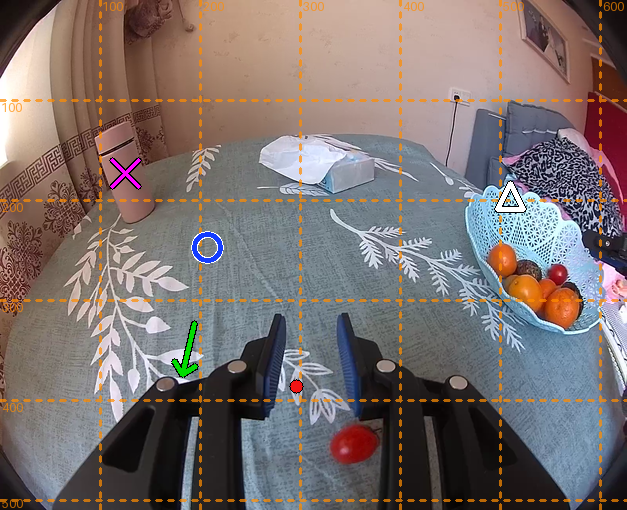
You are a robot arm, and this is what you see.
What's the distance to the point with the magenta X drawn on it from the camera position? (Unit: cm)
27.0 centimeters, roughly.

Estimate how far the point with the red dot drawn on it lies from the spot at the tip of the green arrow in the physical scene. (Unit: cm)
roughly 8.9 centimeters

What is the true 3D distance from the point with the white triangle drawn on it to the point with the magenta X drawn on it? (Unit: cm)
roughly 55.9 centimeters

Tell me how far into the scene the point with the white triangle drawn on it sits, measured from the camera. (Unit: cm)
About 24.0 centimeters.

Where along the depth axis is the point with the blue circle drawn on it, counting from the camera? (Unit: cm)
Roughly 26.2 centimeters from the viewpoint.

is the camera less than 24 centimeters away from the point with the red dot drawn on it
Yes

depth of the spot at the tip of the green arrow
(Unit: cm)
That's 15.3 centimeters.

